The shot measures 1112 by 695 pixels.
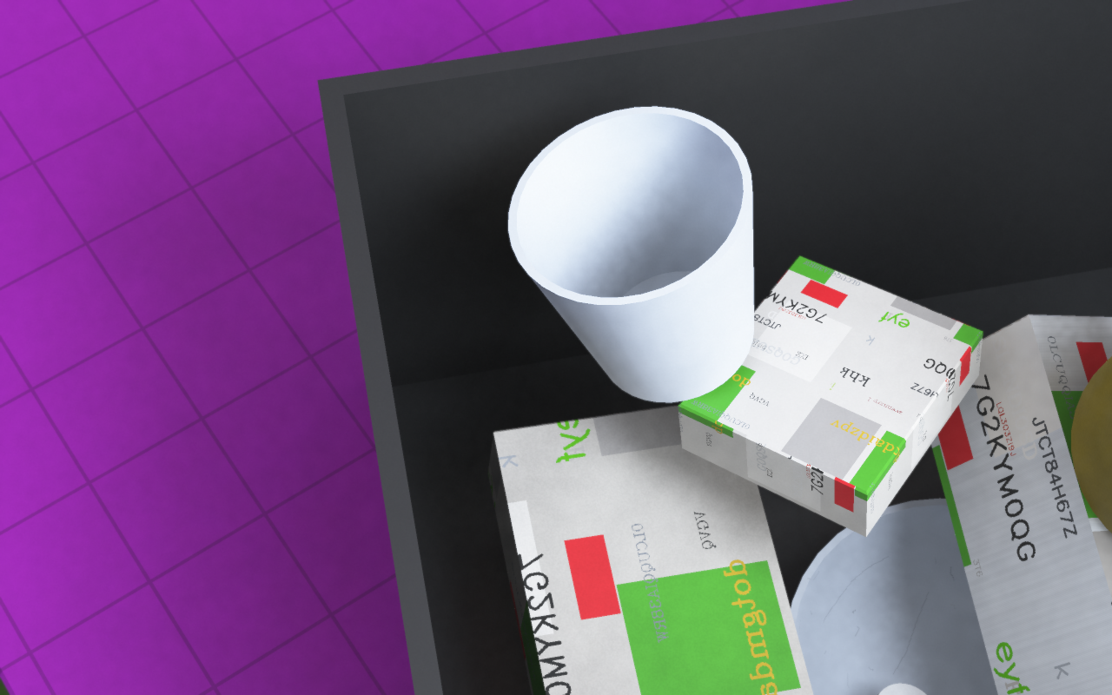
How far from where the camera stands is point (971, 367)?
0.669 meters

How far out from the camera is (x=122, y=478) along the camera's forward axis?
2.645 ft

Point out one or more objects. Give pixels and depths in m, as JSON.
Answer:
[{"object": "cup", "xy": [640, 237], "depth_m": 0.672}]

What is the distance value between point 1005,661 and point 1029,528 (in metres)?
0.051

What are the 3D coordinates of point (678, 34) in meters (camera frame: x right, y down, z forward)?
(0.044, -0.112, 0.651)

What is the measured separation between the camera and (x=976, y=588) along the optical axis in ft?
2.235

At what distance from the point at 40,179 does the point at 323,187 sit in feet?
0.455

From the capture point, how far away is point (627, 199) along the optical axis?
65.8 centimetres

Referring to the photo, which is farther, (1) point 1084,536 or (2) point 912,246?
(2) point 912,246

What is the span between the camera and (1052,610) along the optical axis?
650 millimetres

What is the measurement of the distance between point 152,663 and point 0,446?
0.423 ft

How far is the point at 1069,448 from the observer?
64.6 cm

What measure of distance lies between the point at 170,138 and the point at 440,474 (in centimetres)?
23.2

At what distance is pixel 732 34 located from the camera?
2.135 ft

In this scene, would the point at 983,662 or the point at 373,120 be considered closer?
the point at 373,120

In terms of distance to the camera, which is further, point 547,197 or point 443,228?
point 443,228

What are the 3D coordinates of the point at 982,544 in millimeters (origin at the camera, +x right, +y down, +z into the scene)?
(160, 74, 679)

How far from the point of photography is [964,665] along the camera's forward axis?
757 millimetres
